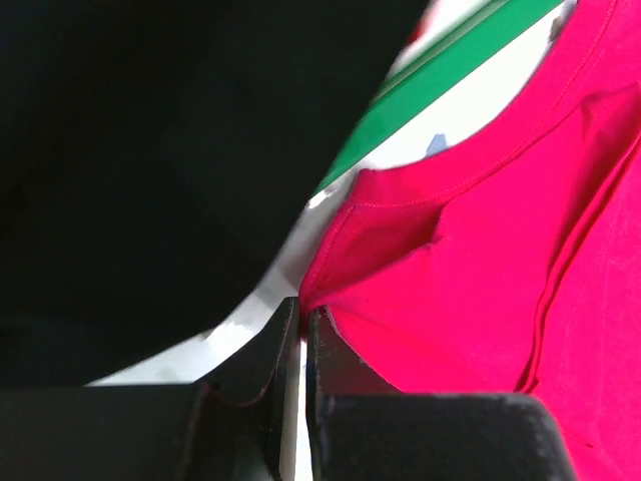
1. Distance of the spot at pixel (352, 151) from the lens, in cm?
13.3 cm.
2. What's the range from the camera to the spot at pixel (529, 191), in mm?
201 mm.
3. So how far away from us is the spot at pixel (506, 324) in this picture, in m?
0.213 m.
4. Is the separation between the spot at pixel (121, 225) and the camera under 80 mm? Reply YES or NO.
NO.
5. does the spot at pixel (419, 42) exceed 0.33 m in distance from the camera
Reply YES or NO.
NO.
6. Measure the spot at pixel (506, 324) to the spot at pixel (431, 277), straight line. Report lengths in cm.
6.5 cm.
